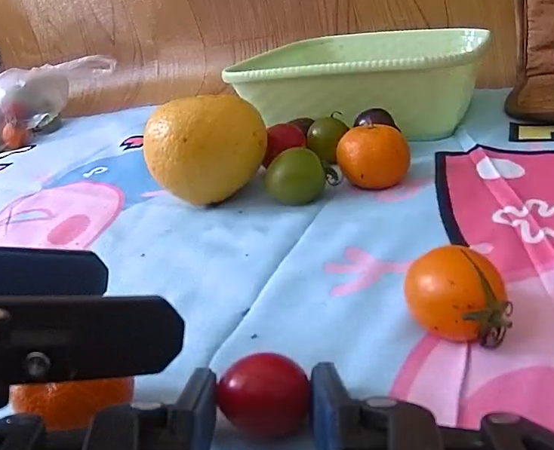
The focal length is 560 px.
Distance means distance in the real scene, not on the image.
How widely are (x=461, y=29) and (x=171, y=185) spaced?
0.287 metres

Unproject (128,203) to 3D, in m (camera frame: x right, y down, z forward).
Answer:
(-0.090, -0.013, 0.334)

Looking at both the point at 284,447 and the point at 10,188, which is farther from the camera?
the point at 10,188

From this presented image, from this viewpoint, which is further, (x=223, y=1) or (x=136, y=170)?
(x=223, y=1)

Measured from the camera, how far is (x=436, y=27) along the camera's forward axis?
1.578 feet

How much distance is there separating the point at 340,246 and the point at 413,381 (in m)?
0.088

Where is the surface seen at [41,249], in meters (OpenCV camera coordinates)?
(-0.071, 0.007, 0.160)

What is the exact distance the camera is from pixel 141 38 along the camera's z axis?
617 mm

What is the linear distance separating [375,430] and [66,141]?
49.8cm

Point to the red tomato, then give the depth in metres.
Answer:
(263, 393), 0.133 metres

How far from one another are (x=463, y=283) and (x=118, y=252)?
0.178 metres

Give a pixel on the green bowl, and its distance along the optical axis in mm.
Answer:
(365, 84), 319 mm

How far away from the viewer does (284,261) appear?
23.6cm

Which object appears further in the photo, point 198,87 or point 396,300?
point 198,87

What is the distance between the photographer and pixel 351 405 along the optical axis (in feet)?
0.345

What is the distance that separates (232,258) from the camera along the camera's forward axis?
0.813ft

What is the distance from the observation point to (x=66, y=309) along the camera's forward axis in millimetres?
107

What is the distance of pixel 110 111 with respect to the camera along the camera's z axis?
62.0cm

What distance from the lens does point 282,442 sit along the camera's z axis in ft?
0.460
